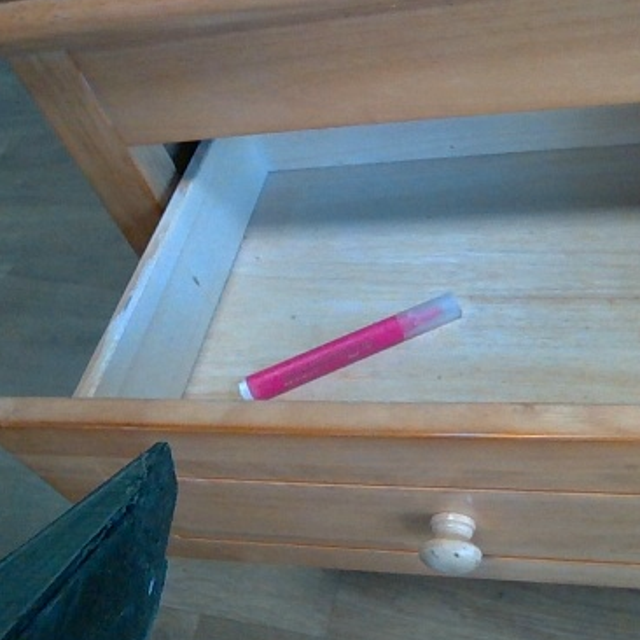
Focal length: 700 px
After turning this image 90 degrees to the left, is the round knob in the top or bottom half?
top
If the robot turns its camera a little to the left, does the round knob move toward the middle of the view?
no
